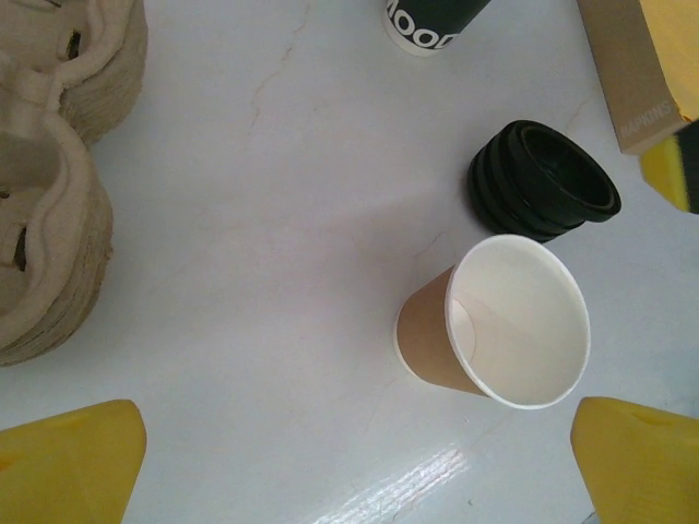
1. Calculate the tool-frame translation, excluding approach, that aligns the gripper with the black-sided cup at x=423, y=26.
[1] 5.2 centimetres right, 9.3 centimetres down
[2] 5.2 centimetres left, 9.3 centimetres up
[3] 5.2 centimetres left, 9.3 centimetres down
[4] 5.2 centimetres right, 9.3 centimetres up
[4]
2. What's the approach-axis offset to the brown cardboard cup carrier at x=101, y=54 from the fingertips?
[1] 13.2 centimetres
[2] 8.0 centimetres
[1]
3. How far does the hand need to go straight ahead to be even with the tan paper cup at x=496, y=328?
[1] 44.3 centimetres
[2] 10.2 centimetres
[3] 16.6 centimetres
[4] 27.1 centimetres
[3]
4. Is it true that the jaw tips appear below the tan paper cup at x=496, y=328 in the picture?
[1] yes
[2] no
[1]
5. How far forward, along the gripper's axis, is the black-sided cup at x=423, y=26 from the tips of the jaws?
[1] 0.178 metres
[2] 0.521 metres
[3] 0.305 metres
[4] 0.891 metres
[3]
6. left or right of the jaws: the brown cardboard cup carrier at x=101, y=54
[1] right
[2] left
[2]
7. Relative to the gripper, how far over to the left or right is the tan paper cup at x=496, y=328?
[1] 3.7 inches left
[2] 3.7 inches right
[2]
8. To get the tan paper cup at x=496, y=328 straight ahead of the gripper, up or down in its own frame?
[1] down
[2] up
[1]
